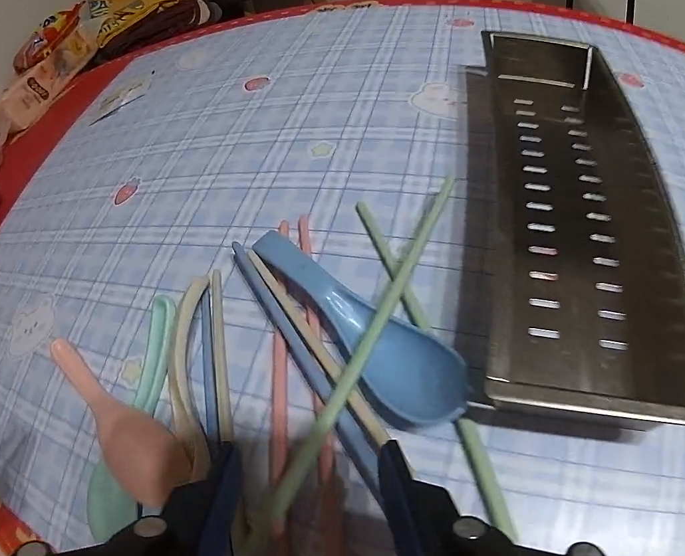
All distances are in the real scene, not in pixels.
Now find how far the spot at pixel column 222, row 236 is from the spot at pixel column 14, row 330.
About 0.209 m.
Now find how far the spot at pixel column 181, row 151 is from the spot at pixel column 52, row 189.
About 0.192 m.
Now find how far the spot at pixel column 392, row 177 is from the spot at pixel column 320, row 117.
About 0.094 m.
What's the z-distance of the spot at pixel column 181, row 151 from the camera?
About 0.325 m.
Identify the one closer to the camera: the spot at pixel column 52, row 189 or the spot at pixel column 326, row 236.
The spot at pixel column 326, row 236.
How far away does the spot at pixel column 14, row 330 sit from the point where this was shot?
About 0.263 m.
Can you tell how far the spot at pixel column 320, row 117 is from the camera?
About 0.301 m.
